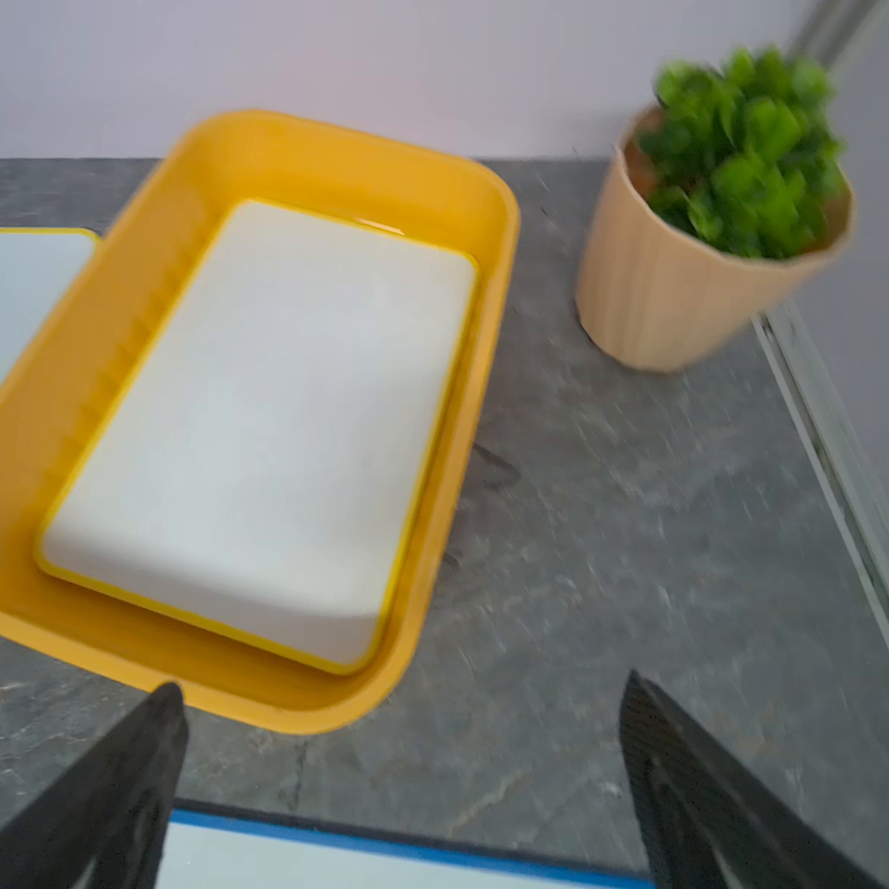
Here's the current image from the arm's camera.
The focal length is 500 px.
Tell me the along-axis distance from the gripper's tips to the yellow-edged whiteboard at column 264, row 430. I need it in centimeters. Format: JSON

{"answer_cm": 23.8}

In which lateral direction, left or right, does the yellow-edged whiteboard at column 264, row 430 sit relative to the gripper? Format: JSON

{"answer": "left"}

